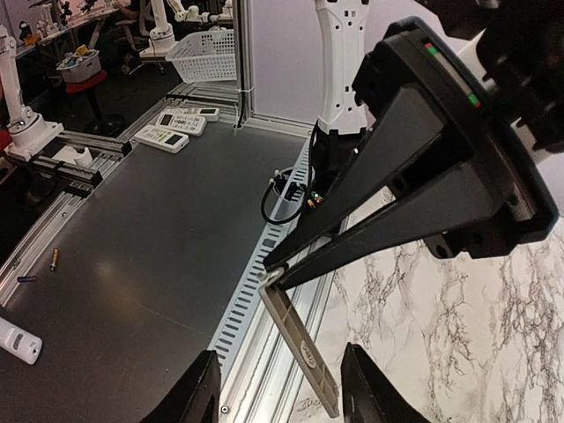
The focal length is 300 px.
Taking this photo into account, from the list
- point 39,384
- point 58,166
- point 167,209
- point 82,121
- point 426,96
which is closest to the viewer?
point 426,96

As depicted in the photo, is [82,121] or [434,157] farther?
[82,121]

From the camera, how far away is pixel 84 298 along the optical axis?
0.396 m

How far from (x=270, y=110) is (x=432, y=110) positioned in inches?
26.01

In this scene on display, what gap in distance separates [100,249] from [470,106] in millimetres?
534

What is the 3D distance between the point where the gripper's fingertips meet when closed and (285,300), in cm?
2.1

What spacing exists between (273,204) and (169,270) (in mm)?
209

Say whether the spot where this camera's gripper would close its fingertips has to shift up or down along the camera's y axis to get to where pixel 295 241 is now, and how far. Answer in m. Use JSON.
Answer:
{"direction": "up", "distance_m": 0.041}

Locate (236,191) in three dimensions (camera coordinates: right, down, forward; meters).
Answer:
(-0.070, -0.032, 0.553)

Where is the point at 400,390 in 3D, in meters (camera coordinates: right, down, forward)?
(0.160, 0.231, 0.318)

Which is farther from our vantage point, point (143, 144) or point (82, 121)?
point (82, 121)

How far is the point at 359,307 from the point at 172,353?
0.865ft

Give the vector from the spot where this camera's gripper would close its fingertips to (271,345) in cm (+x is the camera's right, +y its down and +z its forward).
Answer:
(-0.6, 12.4, 27.3)

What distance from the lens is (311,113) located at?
68.3 centimetres

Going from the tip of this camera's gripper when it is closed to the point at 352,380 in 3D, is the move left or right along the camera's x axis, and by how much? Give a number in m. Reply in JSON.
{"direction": "right", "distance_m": 0.022}

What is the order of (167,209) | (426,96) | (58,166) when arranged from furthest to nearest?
(58,166), (167,209), (426,96)

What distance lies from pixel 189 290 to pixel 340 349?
0.227 meters

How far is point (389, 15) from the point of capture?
46.8 cm

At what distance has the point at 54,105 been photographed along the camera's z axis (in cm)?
239.9

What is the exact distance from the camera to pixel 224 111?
0.749 meters

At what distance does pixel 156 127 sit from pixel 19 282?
46.2cm

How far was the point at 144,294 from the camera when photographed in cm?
40.9

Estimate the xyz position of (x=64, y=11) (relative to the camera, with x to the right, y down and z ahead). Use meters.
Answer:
(-2.211, -2.076, 2.183)

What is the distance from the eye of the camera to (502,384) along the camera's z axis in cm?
30.1

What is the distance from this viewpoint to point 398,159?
0.088 metres

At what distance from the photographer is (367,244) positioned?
9.0 centimetres

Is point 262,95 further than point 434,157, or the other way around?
point 262,95
